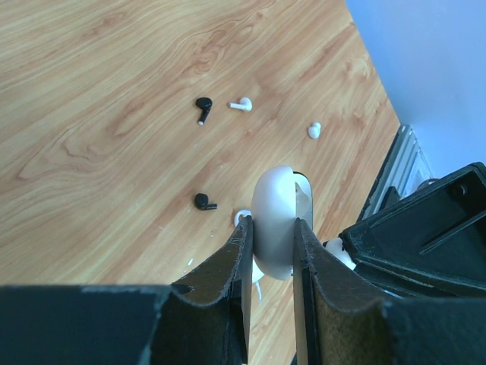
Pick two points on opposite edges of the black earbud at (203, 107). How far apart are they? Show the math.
Real size ≈ 2.9 cm
Endpoints: (203, 97), (203, 123)
Apparent size = 123 - 97 = 26 px
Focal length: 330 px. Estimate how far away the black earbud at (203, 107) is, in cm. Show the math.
Depth = focal length · real size / apparent size = 330 · 2.9 / 26 = 36.8 cm
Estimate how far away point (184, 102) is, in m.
0.37
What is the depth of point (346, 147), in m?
0.60
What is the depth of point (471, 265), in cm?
15.4
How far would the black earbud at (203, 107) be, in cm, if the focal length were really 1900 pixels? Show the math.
Depth = focal length · real size / apparent size = 1900 · 2.9 / 26 = 211.9 cm
